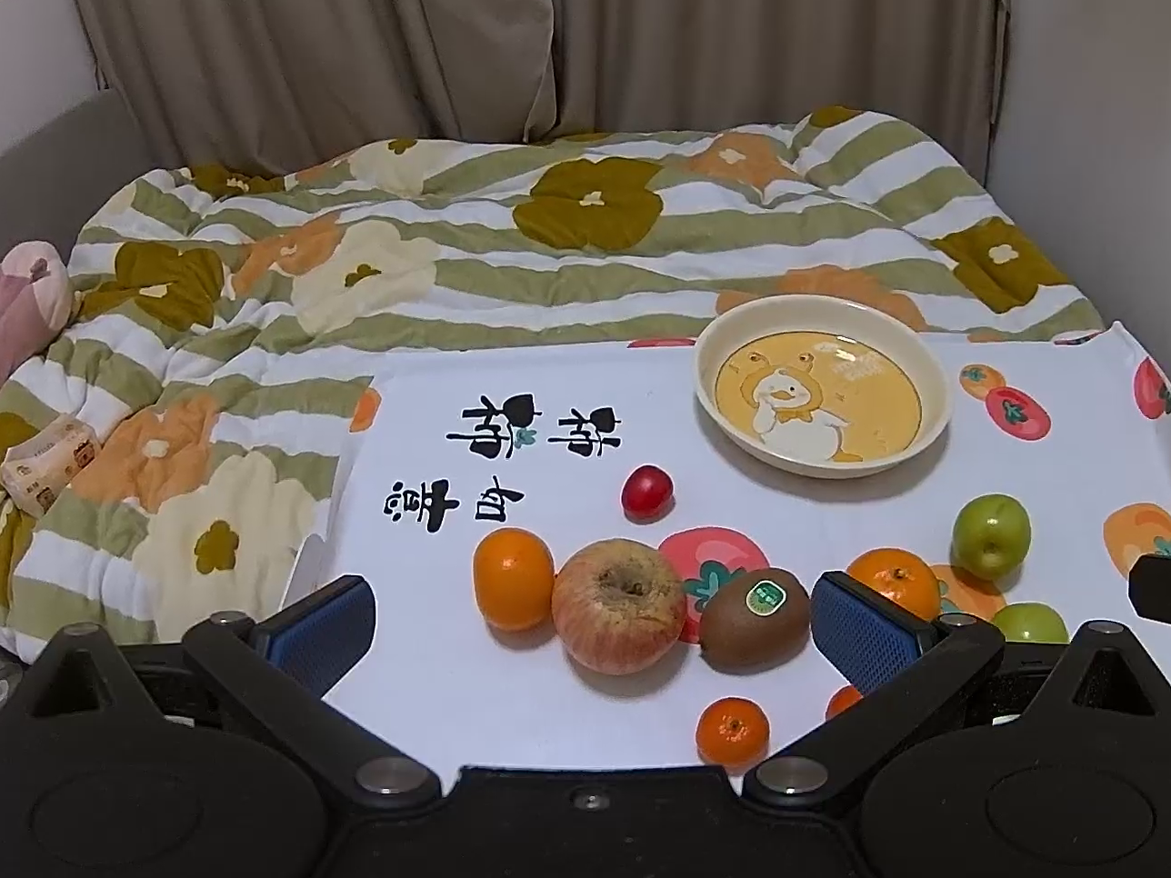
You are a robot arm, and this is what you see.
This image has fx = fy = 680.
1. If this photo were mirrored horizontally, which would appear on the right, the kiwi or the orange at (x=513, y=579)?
the orange
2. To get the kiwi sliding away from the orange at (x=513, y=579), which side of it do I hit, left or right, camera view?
left
